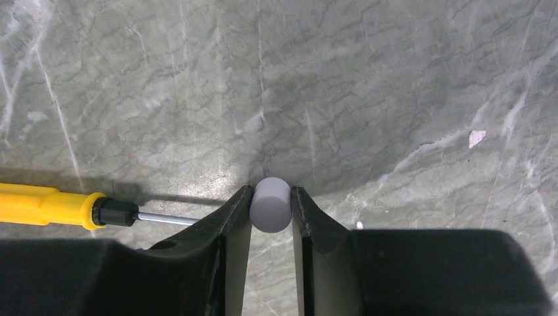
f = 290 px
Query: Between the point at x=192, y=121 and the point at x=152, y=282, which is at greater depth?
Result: the point at x=192, y=121
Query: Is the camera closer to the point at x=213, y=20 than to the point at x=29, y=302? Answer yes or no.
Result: no
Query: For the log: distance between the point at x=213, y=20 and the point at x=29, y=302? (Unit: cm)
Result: ~11.5 cm
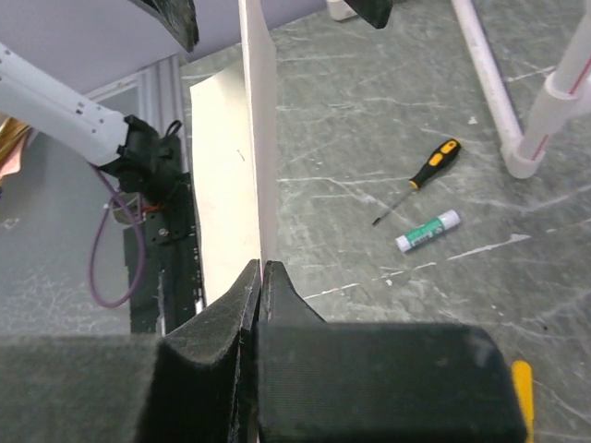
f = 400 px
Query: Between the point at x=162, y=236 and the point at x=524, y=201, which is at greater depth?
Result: the point at x=162, y=236
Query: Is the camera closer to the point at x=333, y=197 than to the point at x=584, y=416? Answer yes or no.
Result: no
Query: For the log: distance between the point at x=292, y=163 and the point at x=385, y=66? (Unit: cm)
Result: ~21.8 cm
